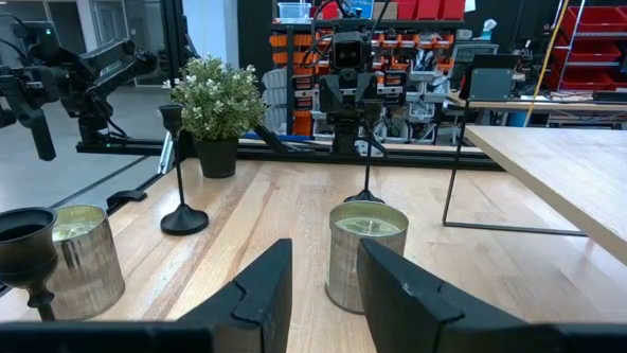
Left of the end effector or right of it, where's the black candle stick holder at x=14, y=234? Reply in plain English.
Left, judging by the image.
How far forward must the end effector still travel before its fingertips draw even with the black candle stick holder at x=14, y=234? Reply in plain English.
About 1.7 in.
